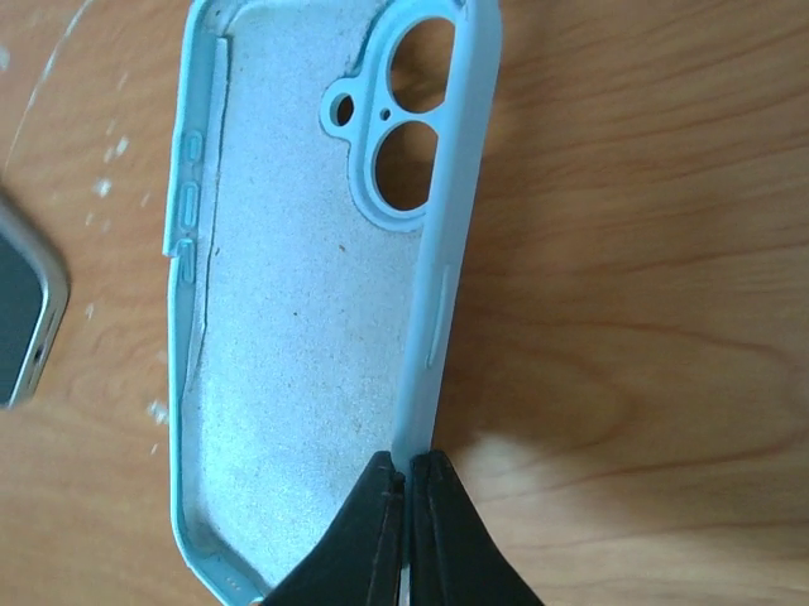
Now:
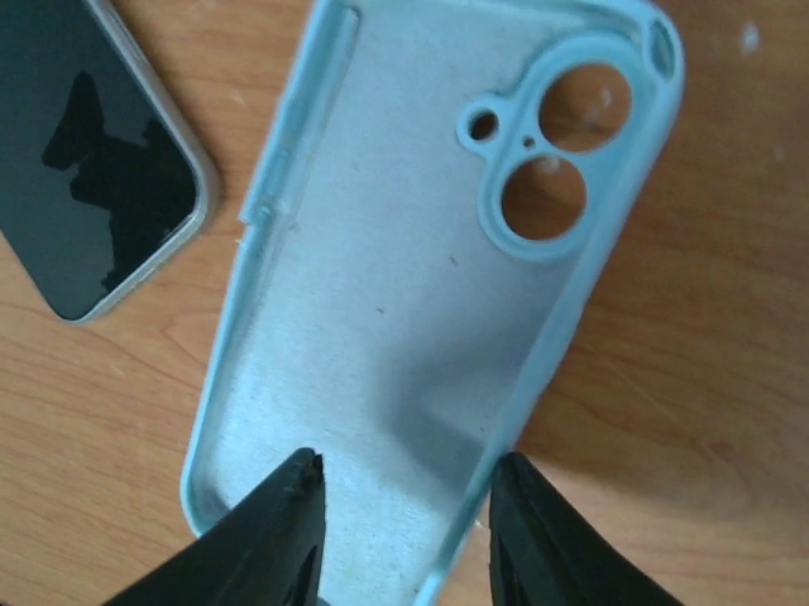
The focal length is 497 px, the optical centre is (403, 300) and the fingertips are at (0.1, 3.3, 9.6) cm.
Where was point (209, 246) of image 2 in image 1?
[73, 317]
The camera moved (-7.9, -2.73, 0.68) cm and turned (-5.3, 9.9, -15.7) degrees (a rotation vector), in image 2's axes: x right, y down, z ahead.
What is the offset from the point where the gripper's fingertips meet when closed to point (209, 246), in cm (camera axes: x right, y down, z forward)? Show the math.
In image 1: (73, 317)
Lens distortion: small
Corrected for the turn = (73, 317) rotated by (5.3, -9.9, 15.7) degrees = (-56, 153)
Disparity in x = -56 - 209 = -265 px
Pixels from centre = -56 - 403 = -459 px
Depth = (focal length × move right - pixels from centre × move ahead) / disparity = (497 × (-7.9) - (-459) × 0.68) / (-265) = (-3926.3 - (-312.12)) / (-265) = -3614.18 / (-265) = 13.6 cm
Right of the camera = (x - centre x) × depth / focal length = (209 - 403) × 13.6 / 497 = -5.3 cm
Down from the camera = (y - centre y) × depth / focal length = (246 - 300) × 13.6 / 497 = -1.5 cm
From the fingertips = (right, down, depth) - fingertips = (-5.3, -1.5, 13.6) - (0.1, 3.3, 9.6) = (-5.4, -4.8, 4.0) cm
Between the fingers? no
